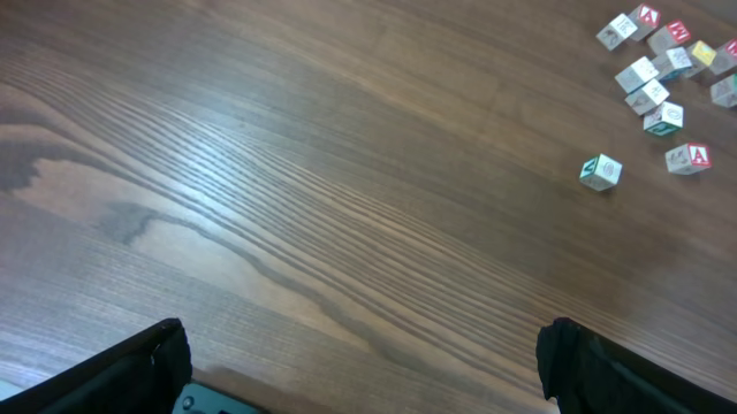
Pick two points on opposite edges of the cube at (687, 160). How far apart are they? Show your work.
Actual size ≈ 3.5 cm
Edge pixels: (685, 145), (690, 172)
Apparent size = √((690 − 685)² + (172 − 145)²) = 27 px
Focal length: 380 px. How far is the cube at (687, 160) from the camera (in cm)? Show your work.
Depth = focal length × actual size ÷ apparent size = 380 × 3.5 ÷ 27 = 49.3 cm
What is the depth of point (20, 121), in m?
0.385
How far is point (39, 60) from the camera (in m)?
0.404
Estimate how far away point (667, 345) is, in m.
0.429
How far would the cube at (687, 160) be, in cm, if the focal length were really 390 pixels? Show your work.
Depth = focal length × actual size ÷ apparent size = 390 × 3.5 ÷ 27 = 50.6 cm
